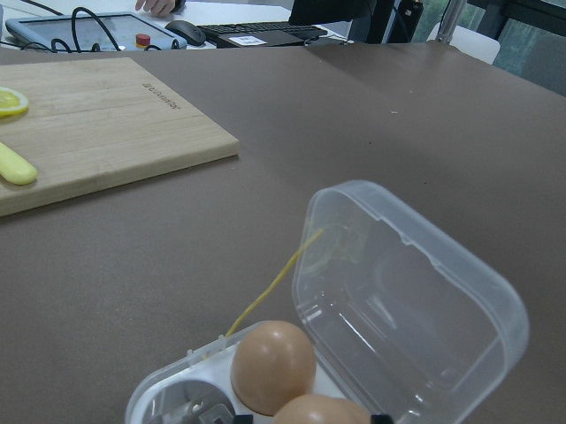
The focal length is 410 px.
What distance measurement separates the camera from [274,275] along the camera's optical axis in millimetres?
317

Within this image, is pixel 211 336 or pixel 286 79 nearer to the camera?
pixel 211 336

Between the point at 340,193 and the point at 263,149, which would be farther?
the point at 263,149

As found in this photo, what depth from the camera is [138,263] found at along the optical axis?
295 millimetres

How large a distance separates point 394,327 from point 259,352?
0.302ft

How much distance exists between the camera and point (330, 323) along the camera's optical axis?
0.290 meters

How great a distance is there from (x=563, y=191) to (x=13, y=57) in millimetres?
740

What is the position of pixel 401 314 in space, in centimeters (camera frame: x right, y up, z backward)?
(6.6, -5.6, -22.9)

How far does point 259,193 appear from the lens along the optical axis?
397mm

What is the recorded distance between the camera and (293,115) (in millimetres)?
562

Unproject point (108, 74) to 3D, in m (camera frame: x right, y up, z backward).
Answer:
(-0.210, 0.168, -0.493)

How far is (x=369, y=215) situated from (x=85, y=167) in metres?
0.259

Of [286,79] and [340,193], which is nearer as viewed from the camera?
[340,193]

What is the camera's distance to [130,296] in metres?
0.271

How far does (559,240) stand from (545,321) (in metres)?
0.156

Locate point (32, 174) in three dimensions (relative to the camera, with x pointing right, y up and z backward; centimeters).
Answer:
(-18.8, 3.0, -30.7)

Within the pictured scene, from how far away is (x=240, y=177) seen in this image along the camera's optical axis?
0.411 m

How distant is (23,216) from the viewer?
0.305 meters

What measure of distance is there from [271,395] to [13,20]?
949 millimetres

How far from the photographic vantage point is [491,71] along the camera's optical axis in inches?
41.18

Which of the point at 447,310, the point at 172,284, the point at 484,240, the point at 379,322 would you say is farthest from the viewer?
the point at 484,240

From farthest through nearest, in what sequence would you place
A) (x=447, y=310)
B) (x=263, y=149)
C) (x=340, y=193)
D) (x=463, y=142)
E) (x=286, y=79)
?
1. (x=286, y=79)
2. (x=463, y=142)
3. (x=263, y=149)
4. (x=447, y=310)
5. (x=340, y=193)

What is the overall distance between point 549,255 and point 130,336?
413 millimetres
